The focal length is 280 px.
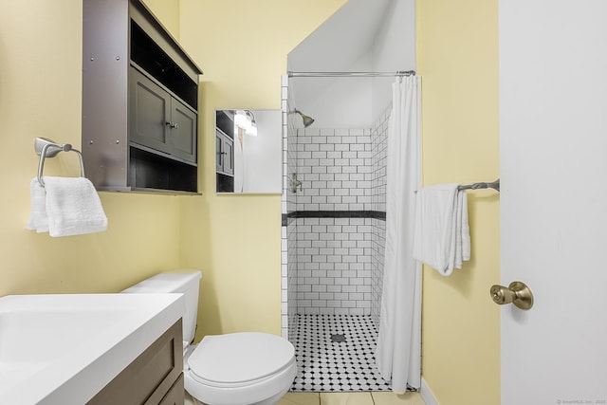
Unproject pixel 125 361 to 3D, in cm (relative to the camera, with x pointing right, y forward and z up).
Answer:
(-39, 62, -35)

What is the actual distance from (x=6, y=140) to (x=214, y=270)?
1263mm

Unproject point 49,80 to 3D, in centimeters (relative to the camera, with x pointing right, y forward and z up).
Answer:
(-91, 102, 44)

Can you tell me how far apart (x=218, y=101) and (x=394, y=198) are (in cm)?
132

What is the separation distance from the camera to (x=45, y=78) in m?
1.01

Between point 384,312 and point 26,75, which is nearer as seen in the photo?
point 26,75

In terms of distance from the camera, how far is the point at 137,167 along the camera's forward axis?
59.9 inches

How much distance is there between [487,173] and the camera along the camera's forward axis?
1110mm

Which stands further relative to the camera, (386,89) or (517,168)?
(386,89)

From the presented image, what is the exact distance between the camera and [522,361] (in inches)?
26.8

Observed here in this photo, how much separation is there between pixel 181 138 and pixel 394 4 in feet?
5.81

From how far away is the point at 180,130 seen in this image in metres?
1.61

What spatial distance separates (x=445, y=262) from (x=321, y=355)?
136 cm

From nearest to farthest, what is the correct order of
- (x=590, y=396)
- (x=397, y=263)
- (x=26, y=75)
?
(x=590, y=396), (x=26, y=75), (x=397, y=263)

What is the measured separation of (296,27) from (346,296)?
7.89 ft

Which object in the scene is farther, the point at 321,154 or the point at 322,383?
the point at 321,154

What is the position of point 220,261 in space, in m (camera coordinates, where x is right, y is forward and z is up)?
(-0.56, 1.91, -0.40)

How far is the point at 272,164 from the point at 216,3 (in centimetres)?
114

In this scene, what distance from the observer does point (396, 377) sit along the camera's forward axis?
1.70 metres

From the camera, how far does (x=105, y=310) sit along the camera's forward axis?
0.80m

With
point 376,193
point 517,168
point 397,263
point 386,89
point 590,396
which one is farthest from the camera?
point 376,193

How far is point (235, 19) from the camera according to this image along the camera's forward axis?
6.22 feet

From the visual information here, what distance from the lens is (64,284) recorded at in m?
1.09
